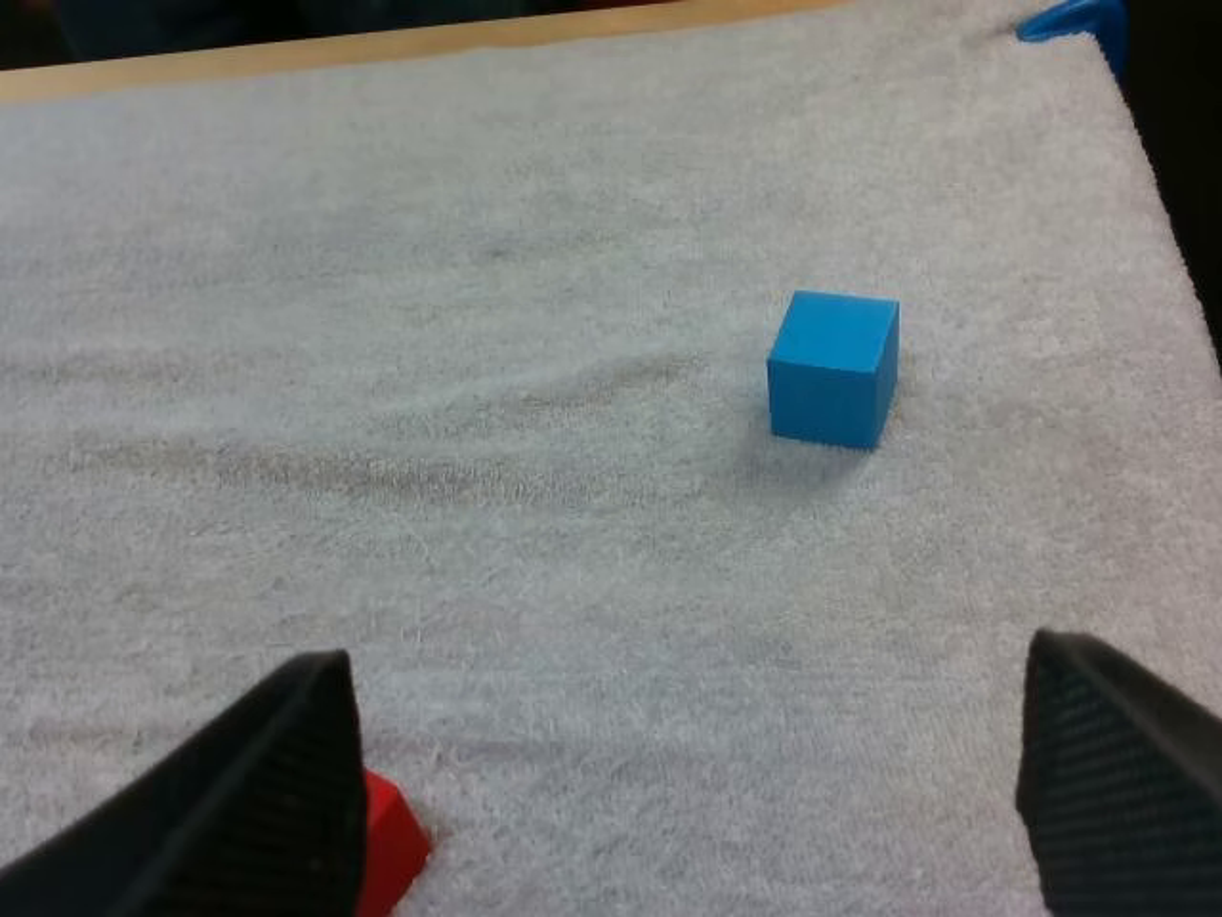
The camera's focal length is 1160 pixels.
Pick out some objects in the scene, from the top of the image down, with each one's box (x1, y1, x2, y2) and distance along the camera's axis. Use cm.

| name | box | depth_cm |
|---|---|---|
| gray cloth | [0, 0, 1222, 917] | 49.3 |
| blue cube | [768, 290, 899, 449] | 41.2 |
| red cube | [357, 770, 430, 917] | 32.9 |

